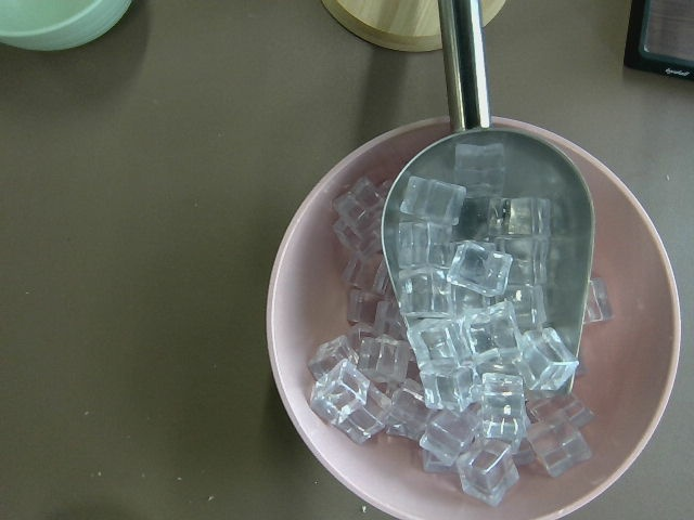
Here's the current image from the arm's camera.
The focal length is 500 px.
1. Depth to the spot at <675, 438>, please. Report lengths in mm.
335 mm.
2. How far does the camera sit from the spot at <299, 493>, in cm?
32.5 cm.
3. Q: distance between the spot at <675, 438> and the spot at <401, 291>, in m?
0.233 m.
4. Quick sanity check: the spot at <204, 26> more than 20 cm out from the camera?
Yes.
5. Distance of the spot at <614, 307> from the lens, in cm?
28.4 cm.
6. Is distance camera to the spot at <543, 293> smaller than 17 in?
Yes.
